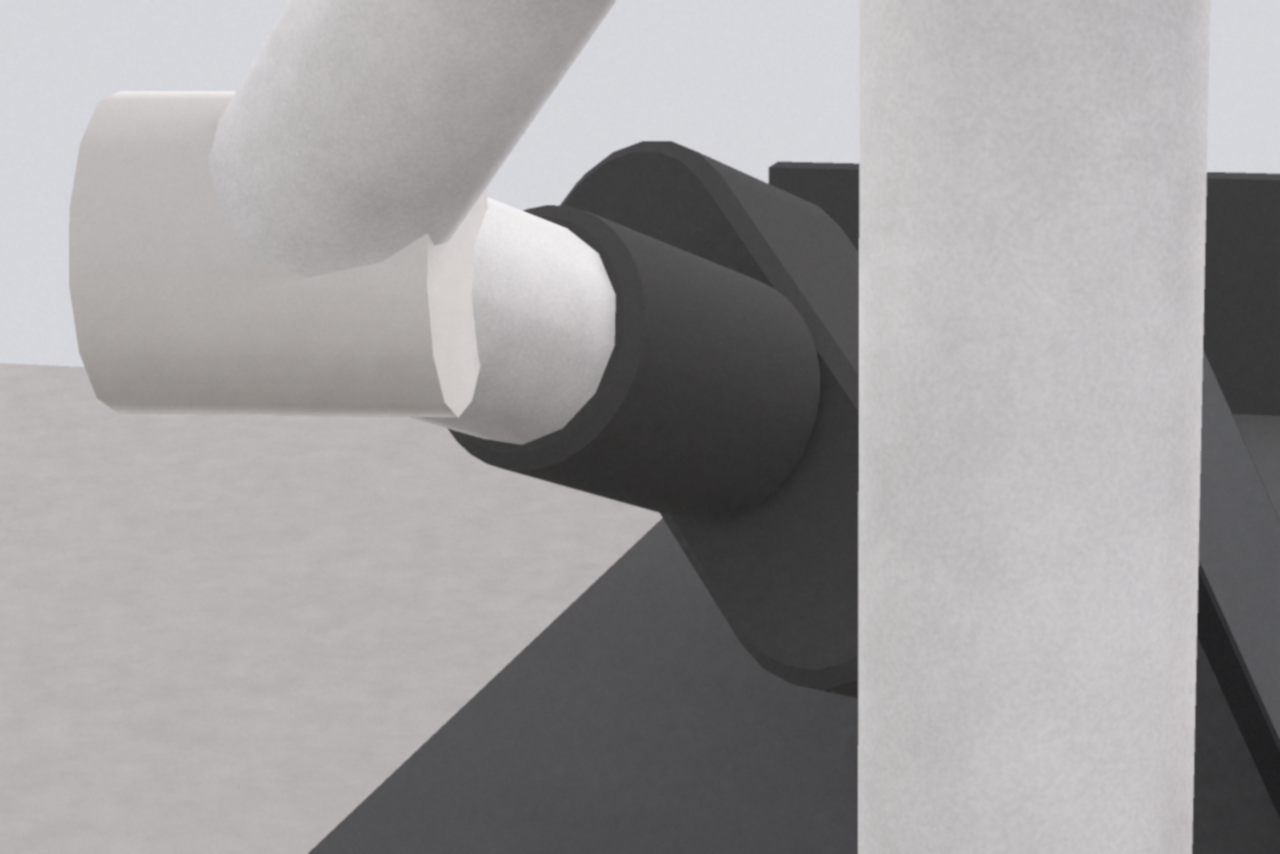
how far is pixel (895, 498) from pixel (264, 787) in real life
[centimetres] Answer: 313.4
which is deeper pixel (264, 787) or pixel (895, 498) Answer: pixel (264, 787)
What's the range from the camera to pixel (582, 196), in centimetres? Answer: 68.9
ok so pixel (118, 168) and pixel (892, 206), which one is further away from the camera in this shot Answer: pixel (118, 168)
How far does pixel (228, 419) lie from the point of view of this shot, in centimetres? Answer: 523.4
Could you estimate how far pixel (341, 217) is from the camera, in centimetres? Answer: 50.4
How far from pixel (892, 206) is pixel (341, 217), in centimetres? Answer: 14.9
